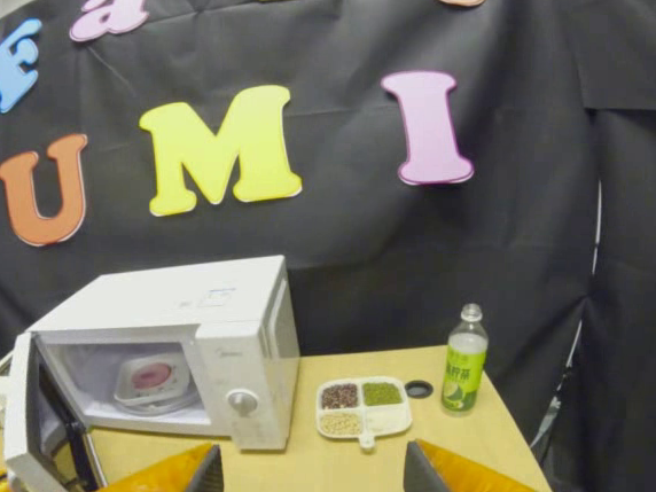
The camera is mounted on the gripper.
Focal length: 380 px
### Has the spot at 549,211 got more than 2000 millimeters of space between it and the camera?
no

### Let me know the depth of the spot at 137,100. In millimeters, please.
The spot at 137,100 sits about 748 millimeters away.

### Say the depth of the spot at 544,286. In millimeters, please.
It's about 828 millimeters away.

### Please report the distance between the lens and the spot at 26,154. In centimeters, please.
Somewhere near 70.9 centimeters.

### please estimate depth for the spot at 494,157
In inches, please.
Around 30.2 inches.

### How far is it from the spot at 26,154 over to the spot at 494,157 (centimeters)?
Somewhere around 118.6 centimeters.

